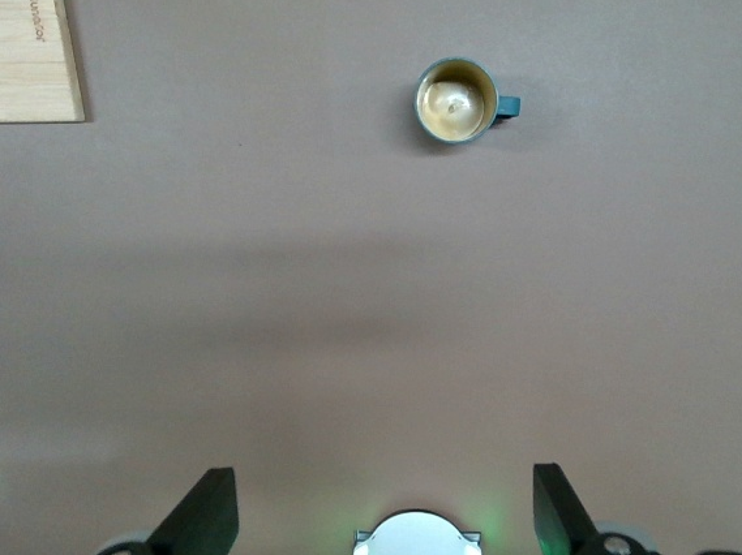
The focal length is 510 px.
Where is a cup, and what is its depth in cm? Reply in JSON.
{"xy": [459, 103], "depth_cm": 58.4}
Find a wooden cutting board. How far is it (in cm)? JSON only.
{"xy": [39, 78], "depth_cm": 57.8}
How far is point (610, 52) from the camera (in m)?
0.565
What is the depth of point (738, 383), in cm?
66.5
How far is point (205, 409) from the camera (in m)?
0.699
